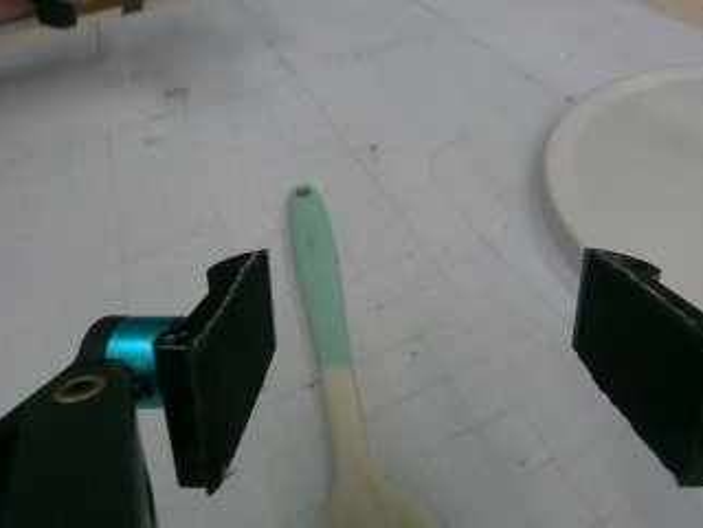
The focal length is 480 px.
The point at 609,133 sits 0.226 metres from the camera.
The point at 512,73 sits 0.296 metres from the camera.
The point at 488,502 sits 0.136 metres from the camera.
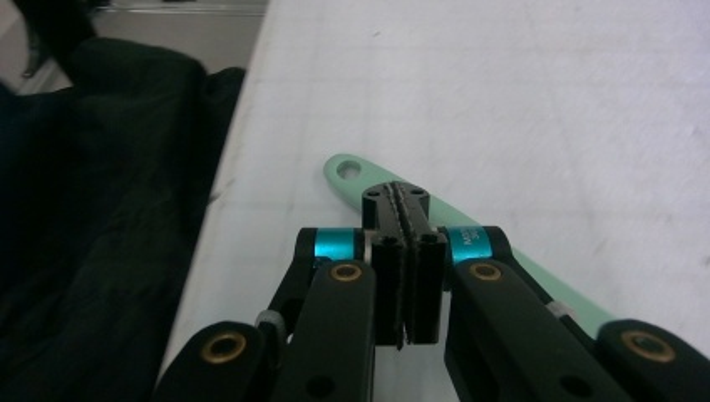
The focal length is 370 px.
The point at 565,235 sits 0.111 metres from the camera.
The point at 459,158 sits 0.127 metres from the camera.
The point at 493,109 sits 0.138 metres from the camera.
